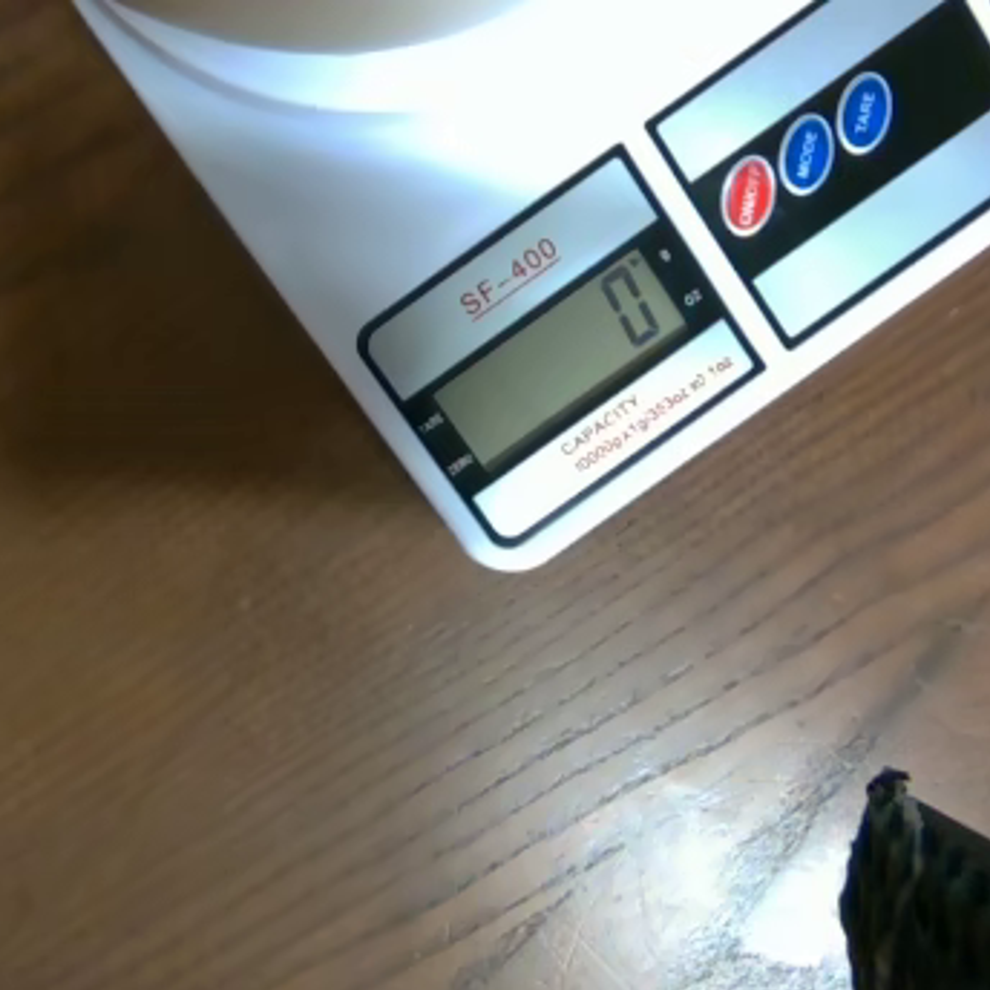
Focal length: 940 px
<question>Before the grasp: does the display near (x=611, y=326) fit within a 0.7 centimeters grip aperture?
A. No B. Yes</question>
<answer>A</answer>
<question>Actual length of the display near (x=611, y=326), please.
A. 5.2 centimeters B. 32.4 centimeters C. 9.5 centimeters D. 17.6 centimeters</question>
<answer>A</answer>
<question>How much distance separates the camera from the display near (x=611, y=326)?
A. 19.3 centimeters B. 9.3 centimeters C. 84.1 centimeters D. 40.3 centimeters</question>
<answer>A</answer>
